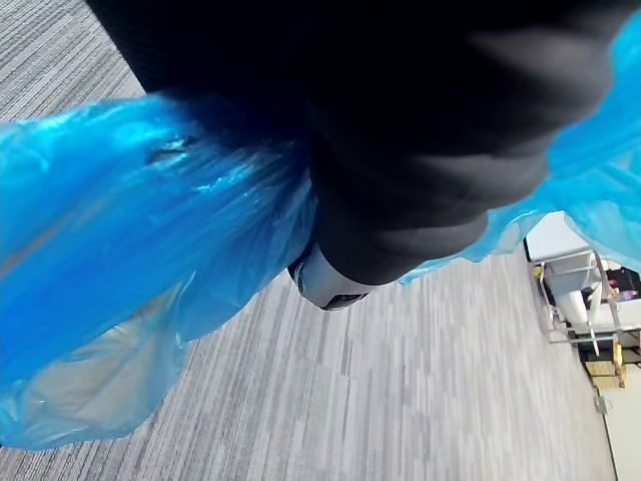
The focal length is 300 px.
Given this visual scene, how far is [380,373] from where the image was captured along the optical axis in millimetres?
1006

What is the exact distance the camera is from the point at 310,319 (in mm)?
861

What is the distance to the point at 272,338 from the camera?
76.5 centimetres

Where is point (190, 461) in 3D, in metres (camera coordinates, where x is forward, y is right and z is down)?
(0.578, -0.264, 0.401)

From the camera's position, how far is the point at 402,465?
0.985 metres

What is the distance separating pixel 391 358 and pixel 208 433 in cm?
64.0

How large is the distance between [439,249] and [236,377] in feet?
2.338

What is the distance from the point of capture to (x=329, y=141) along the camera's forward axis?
0.198 feet

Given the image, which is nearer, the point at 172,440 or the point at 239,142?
the point at 239,142

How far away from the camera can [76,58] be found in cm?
58.9

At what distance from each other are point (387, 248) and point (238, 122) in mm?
42

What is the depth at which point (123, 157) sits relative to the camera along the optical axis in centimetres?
5.3

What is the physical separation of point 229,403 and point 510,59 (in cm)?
74.9

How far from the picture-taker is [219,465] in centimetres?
61.3

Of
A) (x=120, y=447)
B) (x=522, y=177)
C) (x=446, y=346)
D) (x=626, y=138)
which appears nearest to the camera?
(x=522, y=177)

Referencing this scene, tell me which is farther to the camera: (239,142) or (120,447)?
(120,447)

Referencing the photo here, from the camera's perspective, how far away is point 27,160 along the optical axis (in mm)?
48

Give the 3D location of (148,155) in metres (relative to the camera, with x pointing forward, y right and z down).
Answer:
(0.055, -0.033, -0.017)

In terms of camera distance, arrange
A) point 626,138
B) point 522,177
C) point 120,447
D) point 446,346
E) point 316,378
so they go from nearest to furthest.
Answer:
point 522,177 → point 626,138 → point 120,447 → point 316,378 → point 446,346

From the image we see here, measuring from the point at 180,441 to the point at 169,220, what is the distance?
0.677m

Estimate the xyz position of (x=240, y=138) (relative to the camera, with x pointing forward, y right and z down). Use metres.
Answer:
(0.067, -0.019, -0.025)

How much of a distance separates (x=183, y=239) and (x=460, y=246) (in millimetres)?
60

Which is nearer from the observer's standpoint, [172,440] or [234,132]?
[234,132]
